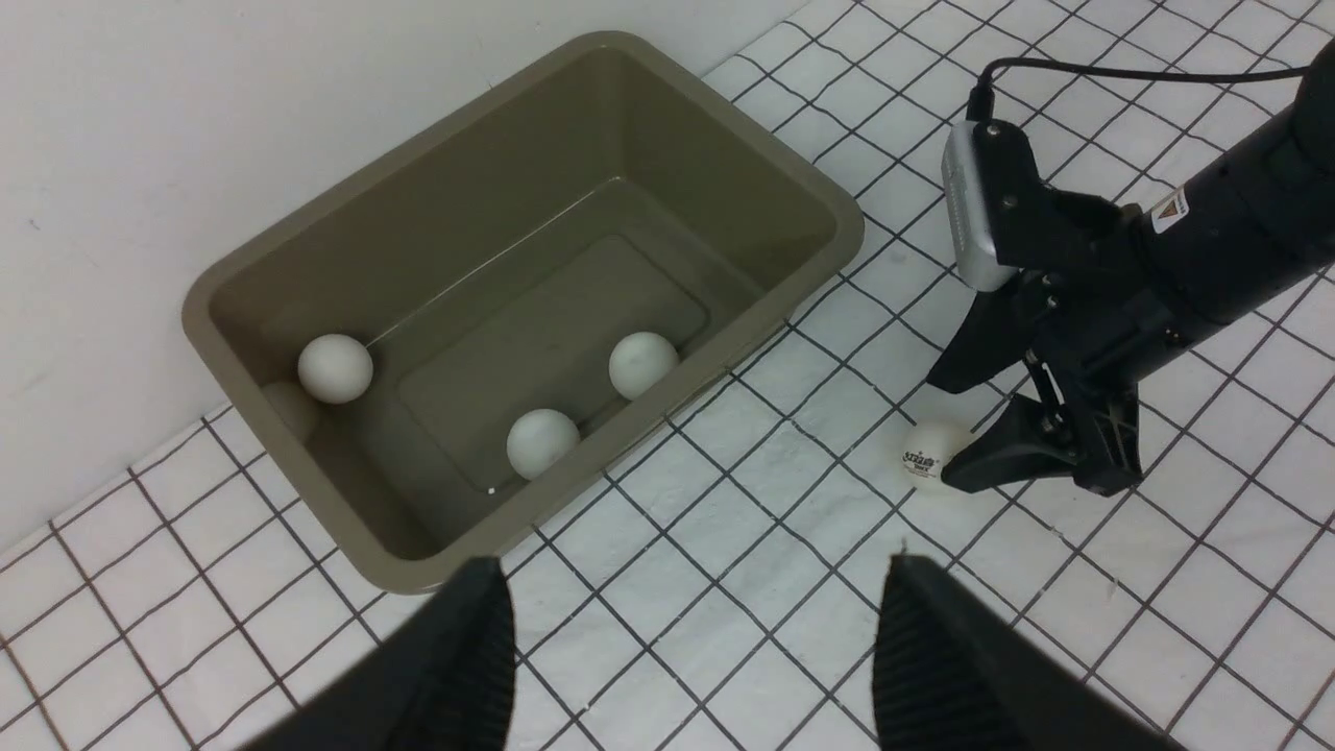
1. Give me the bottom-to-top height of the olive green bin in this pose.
9.7 centimetres
